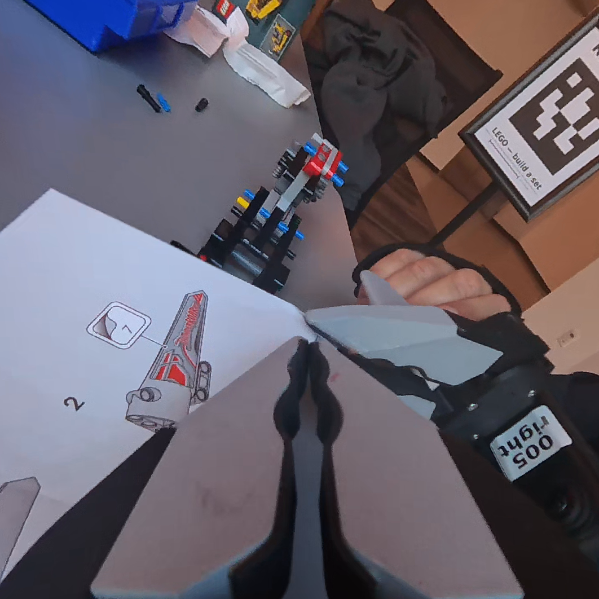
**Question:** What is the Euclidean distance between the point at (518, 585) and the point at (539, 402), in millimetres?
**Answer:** 214

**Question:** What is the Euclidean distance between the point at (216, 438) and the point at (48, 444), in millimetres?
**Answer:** 107

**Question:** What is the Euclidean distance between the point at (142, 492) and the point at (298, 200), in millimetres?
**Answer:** 325

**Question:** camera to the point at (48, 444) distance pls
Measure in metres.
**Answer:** 0.161

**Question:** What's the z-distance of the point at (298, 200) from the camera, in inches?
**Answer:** 15.0

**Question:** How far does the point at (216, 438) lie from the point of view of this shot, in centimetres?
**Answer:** 8.9

